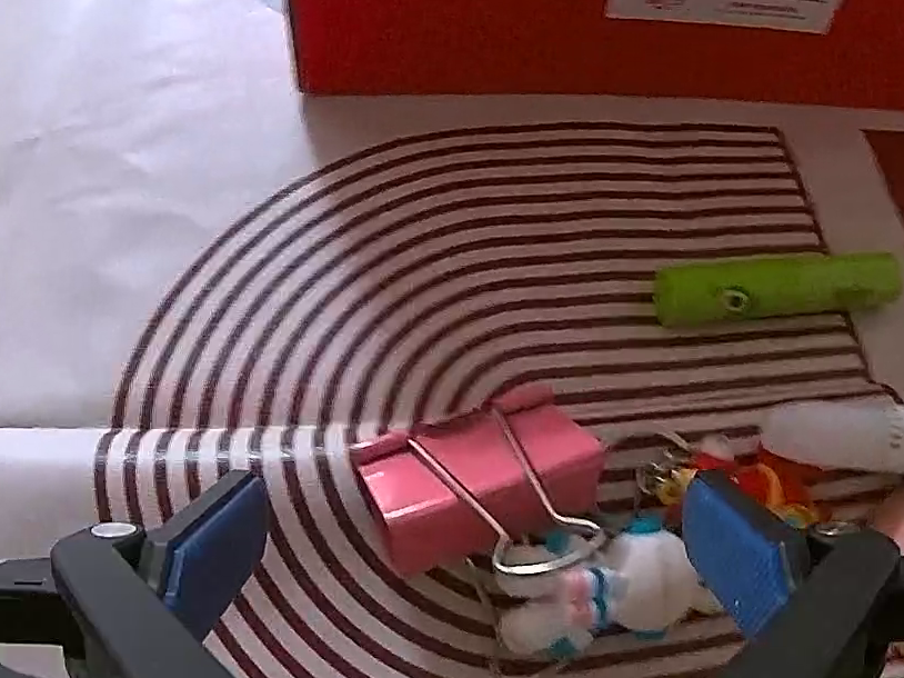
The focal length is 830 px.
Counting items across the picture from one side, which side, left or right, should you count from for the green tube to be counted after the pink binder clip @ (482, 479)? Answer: left
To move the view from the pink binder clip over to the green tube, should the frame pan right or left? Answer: right
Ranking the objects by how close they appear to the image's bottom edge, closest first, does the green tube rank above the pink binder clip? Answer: no
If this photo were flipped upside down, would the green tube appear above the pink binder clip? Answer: no
